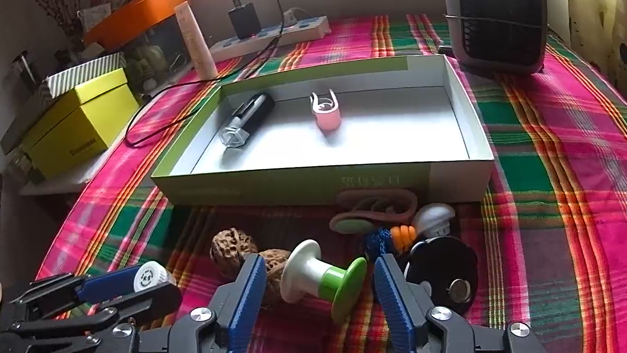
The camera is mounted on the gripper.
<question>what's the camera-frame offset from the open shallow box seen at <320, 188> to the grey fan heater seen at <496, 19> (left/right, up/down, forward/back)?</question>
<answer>17.9 cm to the right / 17.2 cm up / 3.2 cm forward.</answer>
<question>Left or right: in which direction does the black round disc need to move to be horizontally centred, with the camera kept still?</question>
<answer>Left.</answer>
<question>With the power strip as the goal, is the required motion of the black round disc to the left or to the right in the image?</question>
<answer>Left.</answer>
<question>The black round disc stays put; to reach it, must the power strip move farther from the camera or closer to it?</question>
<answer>Closer.</answer>
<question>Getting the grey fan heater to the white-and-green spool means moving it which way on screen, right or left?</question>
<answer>Left.</answer>
